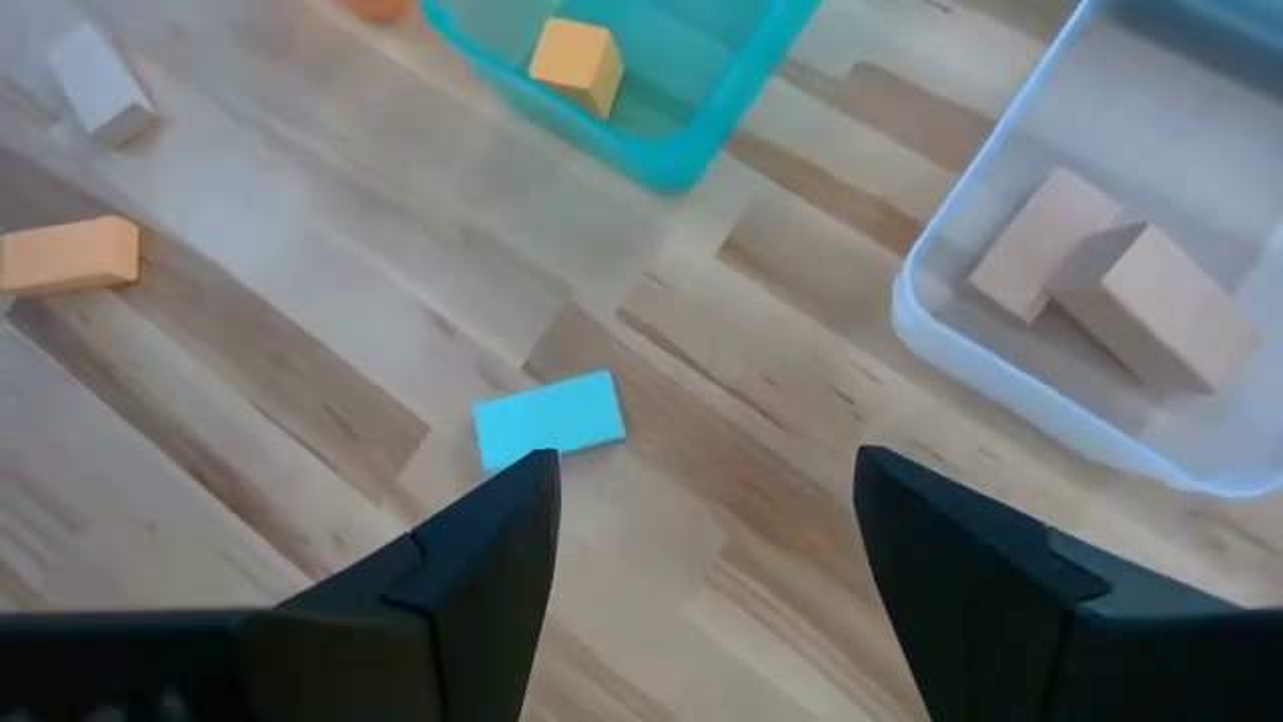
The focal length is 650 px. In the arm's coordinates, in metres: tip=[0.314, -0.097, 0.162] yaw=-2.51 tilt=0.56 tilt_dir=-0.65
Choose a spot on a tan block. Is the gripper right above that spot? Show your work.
Tan block: pixel (1129, 287)
Where the gripper would land: (750, 474)
Offset right in the picture ≈ 0.136 m
Offset up in the picture ≈ 0.065 m
Picture right, in the arm's axes = (cos(yaw), sin(yaw)) = (cos(-2.51), sin(-2.51)) = (-0.807, -0.590)
Picture up, in the arm's axes = (-sin(yaw), cos(yaw)) = (0.590, -0.807)
Move = offset right * picture right + offset up * picture up = 0.136 * (-0.807, -0.590) + 0.065 * (0.590, -0.807) = (-0.071, -0.133) m
Goal = tip + move = (0.314, -0.097) + (-0.071, -0.133) = (0.243, -0.230) m
Length of the move = sqrt((-0.071)^2 + (-0.133)^2) = 0.151 m
Lined up (within 0.02 m)? 0.151 >= 0.02, so no
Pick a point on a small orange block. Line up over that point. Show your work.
Small orange block: pixel (576, 67)
Where the gripper would land: (750, 474)
Offset right in the picture ≈ -0.070 m
Offset up in the picture ≈ 0.174 m
Picture right, in the arm's axes = (cos(yaw), sin(yaw)) = (cos(-2.51), sin(-2.51)) = (-0.807, -0.590)
Picture up, in the arm's axes = (-sin(yaw), cos(yaw)) = (0.590, -0.807)
Move = offset right * picture right + offset up * picture up = -0.070 * (-0.807, -0.590) + 0.174 * (0.590, -0.807) = (0.159, -0.099) m
Goal = tip + move = (0.314, -0.097) + (0.159, -0.099) = (0.473, -0.196) m
Length of the move = sqrt(0.159^2 + (-0.099)^2) = 0.187 m
Lined up to begin with (within 0.02 m)? 0.187 >= 0.02, so no
